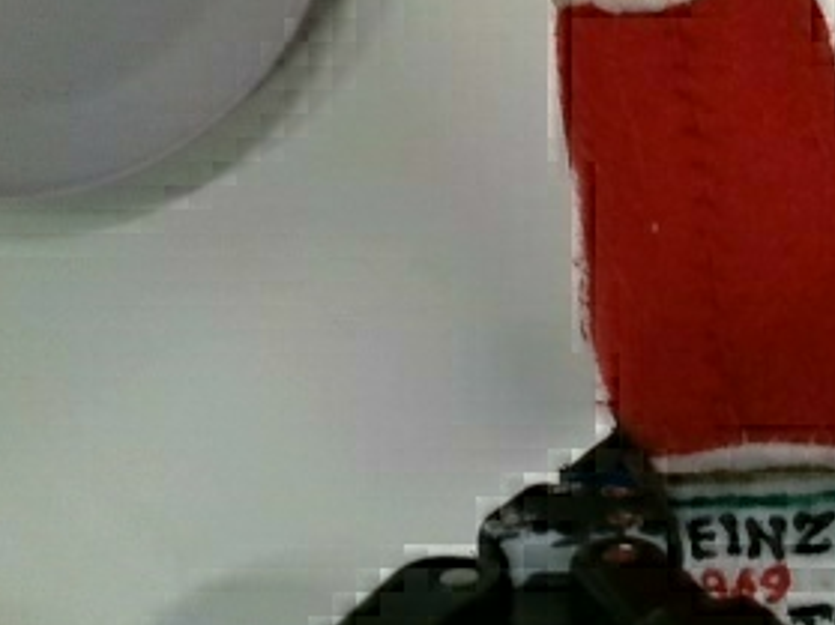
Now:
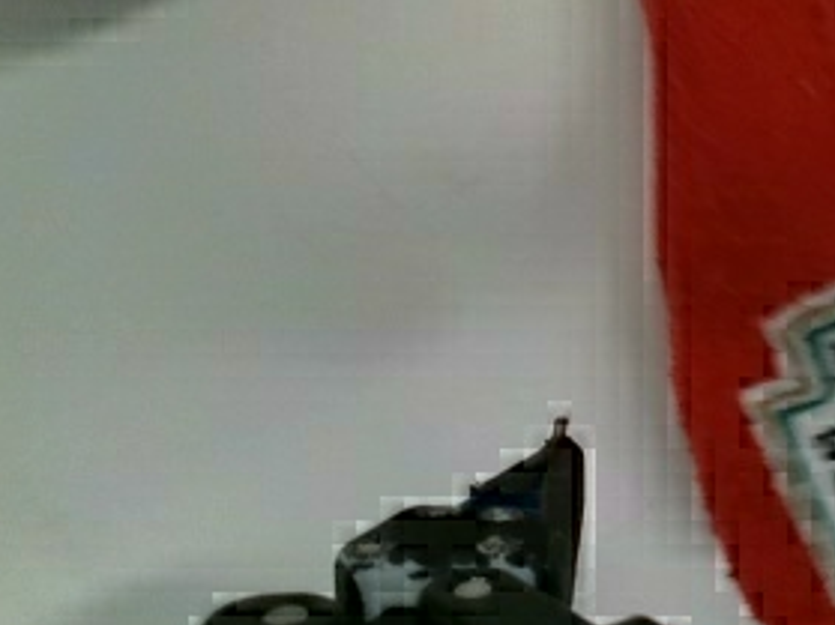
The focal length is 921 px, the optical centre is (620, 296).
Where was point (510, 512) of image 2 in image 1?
on the gripper
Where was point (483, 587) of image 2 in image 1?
on the gripper
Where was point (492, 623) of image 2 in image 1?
on the gripper
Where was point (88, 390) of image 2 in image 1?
[344, 332]
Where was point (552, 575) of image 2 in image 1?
on the gripper
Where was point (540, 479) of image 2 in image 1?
on the gripper
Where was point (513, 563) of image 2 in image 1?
on the gripper
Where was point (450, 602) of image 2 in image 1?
on the gripper
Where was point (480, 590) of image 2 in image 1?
on the gripper
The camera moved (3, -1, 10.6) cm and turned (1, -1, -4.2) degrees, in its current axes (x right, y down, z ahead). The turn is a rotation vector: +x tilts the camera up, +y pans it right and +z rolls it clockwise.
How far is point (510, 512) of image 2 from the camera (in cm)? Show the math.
In image 1: it moves with the camera, so can't triangulate
Estimated depth ~ 12.5 cm
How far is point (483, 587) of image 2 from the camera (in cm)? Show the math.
In image 1: it moves with the camera, so can't triangulate
Estimated depth ~ 10.0 cm
